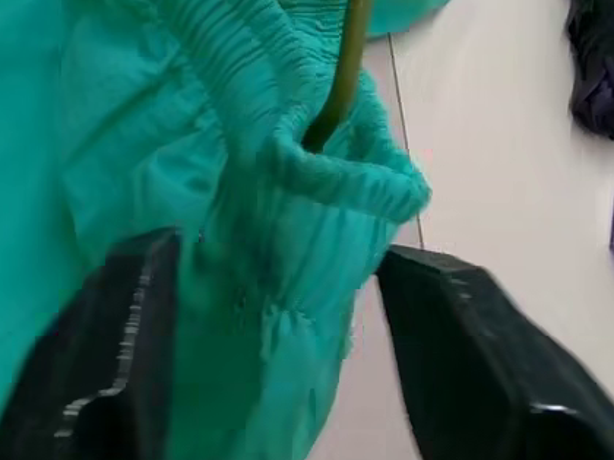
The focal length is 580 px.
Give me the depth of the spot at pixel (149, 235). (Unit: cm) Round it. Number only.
10
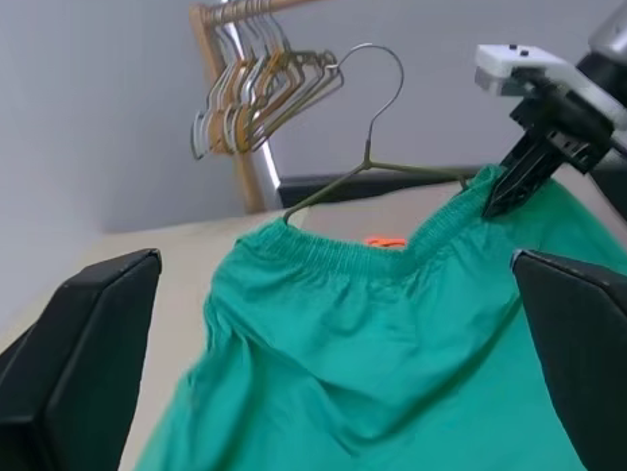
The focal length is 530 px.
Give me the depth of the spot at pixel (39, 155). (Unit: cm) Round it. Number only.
76
